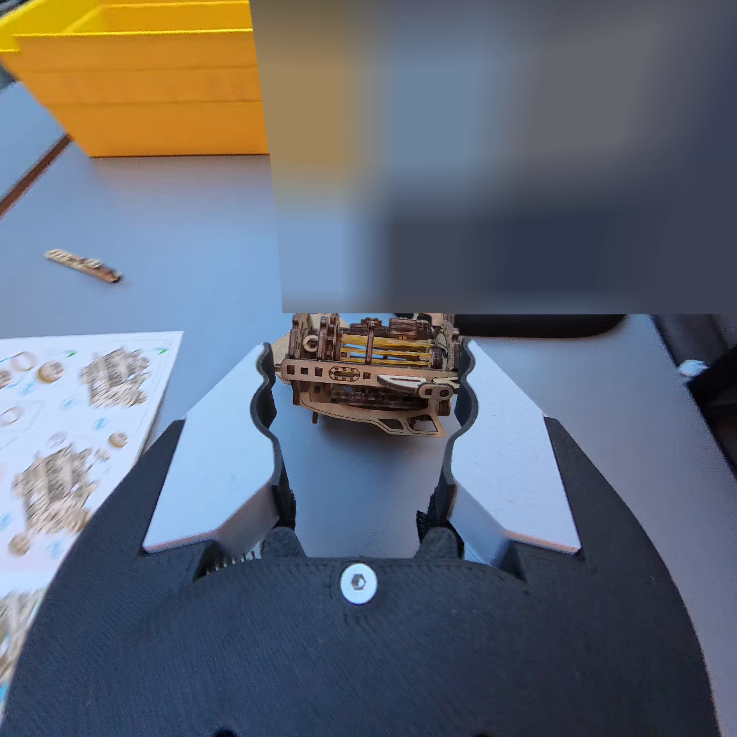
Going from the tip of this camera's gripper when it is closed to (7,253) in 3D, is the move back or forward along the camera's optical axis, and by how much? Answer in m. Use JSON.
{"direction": "forward", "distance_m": 0.130}

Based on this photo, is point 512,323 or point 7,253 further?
point 7,253

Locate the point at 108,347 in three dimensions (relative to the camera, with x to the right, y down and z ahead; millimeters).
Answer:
(-194, -16, 230)

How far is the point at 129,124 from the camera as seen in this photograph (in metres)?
0.33

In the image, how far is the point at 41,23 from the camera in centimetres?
31.5

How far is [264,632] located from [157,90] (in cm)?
43.8

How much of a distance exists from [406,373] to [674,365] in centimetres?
20.8

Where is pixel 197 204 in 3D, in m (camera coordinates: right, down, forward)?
(-0.173, -0.166, 0.313)

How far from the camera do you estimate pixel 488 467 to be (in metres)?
0.07

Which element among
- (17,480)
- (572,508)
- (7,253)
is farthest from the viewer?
(7,253)

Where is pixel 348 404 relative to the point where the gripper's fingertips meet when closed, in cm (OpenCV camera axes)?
(-0.9, 3.2, 0.1)

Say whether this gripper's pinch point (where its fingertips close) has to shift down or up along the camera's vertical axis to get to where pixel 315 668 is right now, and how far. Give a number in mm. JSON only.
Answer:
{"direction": "down", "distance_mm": 55}

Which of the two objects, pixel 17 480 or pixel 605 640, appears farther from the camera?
pixel 17 480

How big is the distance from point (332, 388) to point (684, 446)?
0.697 feet

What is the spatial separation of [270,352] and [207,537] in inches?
2.94

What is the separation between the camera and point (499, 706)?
0.04 metres

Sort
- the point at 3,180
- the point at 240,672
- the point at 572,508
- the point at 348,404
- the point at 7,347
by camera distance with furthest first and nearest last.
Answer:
the point at 3,180 → the point at 7,347 → the point at 348,404 → the point at 572,508 → the point at 240,672

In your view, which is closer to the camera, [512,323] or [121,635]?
[121,635]

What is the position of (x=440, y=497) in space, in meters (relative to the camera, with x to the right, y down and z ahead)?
(0.018, 0.032, 0.078)

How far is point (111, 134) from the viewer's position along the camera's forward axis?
0.34m

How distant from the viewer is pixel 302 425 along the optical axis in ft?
0.65

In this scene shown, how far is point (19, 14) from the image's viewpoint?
293mm

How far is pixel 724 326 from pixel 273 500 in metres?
0.29

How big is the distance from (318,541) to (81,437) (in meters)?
0.16

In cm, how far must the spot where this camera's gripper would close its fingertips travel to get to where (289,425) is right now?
8.4

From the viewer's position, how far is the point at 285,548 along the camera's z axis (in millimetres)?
58

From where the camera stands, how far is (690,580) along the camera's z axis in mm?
153
